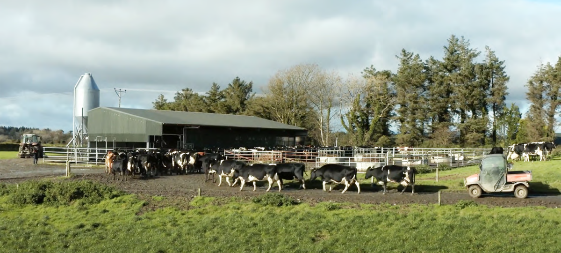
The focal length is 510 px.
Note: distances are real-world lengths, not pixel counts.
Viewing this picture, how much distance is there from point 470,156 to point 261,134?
20.7m

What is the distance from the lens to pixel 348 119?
60938mm

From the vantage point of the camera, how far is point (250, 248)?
38.8 feet

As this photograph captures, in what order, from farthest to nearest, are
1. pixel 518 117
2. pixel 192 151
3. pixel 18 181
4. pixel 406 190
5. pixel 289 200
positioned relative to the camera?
pixel 518 117
pixel 192 151
pixel 18 181
pixel 406 190
pixel 289 200

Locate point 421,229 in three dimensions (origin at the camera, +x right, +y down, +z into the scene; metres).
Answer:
(3.40, 2.49, 12.43)

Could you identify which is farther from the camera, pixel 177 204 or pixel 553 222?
pixel 177 204

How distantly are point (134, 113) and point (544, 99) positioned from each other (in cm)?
3970

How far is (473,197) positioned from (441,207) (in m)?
3.37

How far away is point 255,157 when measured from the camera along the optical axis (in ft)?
113

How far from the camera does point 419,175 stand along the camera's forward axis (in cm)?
2530

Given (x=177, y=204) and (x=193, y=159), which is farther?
(x=193, y=159)

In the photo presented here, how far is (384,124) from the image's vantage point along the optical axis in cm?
6262

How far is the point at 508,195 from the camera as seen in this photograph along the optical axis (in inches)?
712

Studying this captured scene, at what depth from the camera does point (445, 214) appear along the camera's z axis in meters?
14.0

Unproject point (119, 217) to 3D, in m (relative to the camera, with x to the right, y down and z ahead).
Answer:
(-4.88, 2.74, 15.59)

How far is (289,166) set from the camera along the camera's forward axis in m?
21.2

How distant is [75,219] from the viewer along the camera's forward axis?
15680 mm

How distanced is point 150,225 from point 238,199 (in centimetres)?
388

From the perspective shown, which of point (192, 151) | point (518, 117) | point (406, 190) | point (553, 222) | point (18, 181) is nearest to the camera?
point (553, 222)

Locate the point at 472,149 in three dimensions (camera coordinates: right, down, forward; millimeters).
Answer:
(14097, 1666, 37812)

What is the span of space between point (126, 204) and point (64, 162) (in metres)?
23.6

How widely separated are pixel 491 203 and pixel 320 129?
46747 millimetres
